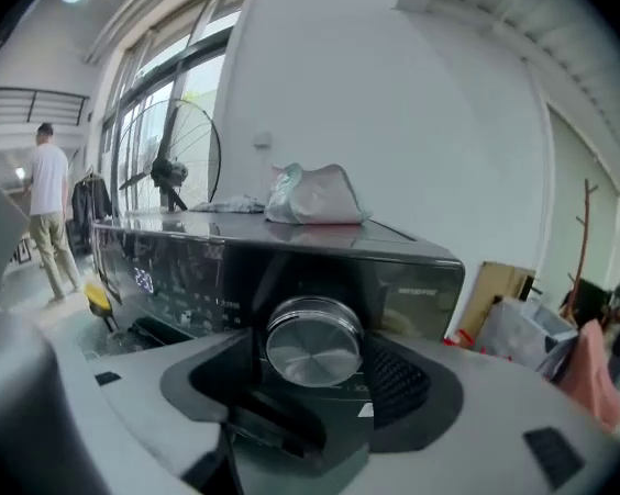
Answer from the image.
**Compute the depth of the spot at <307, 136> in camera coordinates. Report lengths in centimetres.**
88.1 cm

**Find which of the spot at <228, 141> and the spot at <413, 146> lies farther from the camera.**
the spot at <228, 141>

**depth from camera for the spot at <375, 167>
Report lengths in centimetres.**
86.4 cm

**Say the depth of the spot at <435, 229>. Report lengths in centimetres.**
88.6 cm

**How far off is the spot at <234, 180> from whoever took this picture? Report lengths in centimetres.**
102.6 cm

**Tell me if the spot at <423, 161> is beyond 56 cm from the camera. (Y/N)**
Y

